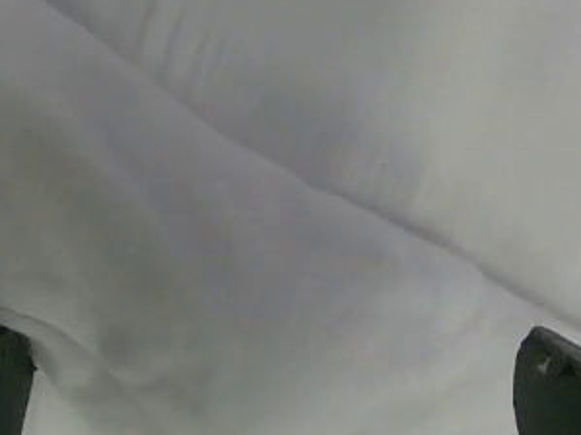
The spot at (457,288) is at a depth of 19.7 cm.
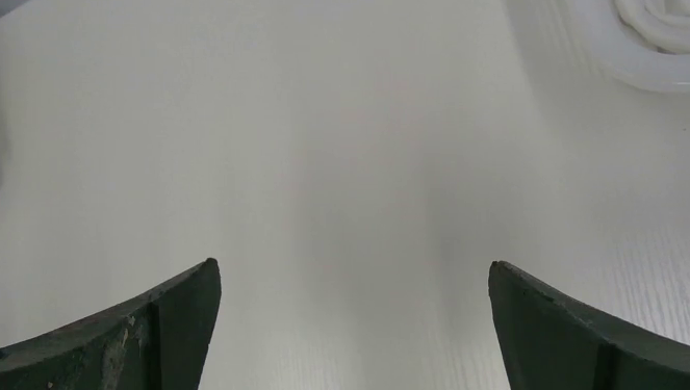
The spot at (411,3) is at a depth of 33.3 cm.
